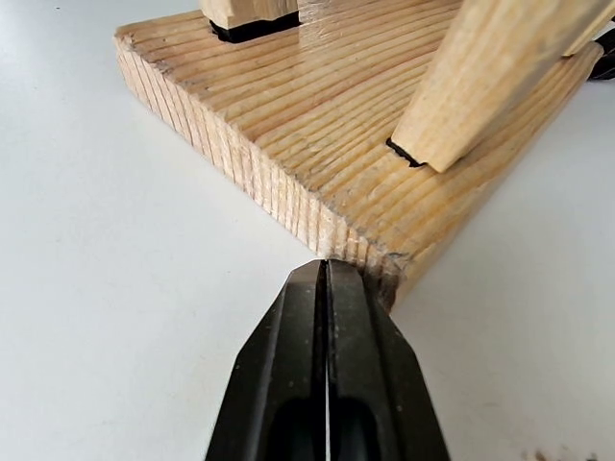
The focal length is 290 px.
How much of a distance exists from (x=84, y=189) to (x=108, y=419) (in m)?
0.089

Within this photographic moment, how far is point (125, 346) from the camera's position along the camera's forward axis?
0.090m

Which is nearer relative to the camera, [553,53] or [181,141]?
[553,53]

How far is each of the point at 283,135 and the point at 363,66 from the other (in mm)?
60

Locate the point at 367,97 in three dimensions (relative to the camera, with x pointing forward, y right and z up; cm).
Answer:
(11.9, 2.0, 6.2)

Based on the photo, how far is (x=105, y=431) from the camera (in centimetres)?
7.9

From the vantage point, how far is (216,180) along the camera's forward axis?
0.130 metres

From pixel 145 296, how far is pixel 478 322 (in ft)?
0.391

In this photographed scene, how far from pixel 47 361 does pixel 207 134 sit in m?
0.090

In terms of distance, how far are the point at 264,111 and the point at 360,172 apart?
4.3 cm

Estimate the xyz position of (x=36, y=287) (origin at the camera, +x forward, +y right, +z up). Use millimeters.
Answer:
(96, -94, -12)

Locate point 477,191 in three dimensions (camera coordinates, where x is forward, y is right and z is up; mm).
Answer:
(101, 55, 20)

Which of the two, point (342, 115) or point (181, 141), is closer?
point (342, 115)

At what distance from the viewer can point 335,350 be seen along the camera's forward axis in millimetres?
60

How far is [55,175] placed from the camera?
12.0cm

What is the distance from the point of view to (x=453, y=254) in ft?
0.410

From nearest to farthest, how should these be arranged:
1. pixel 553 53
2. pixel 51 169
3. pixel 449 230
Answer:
pixel 553 53 → pixel 449 230 → pixel 51 169

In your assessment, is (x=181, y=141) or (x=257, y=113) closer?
(x=257, y=113)

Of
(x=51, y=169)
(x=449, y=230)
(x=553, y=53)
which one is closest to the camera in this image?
(x=553, y=53)

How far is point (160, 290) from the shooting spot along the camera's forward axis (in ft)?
0.331

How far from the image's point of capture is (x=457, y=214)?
0.311 feet

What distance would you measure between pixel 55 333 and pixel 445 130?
13.4 centimetres

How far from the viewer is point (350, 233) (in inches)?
3.42
